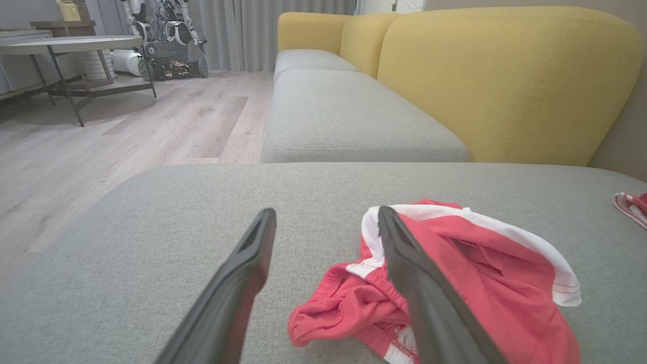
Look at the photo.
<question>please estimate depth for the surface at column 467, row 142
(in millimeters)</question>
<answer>Approximately 772 mm</answer>
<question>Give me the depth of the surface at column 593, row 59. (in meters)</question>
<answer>Approximately 0.537 m</answer>
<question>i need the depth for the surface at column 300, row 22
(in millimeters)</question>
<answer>Approximately 2611 mm</answer>
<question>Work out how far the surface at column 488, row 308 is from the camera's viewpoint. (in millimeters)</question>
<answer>Approximately 182 mm</answer>
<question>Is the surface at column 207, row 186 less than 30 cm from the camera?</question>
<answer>No</answer>
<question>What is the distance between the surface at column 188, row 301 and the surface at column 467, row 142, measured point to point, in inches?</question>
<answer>Approximately 31.9 in</answer>
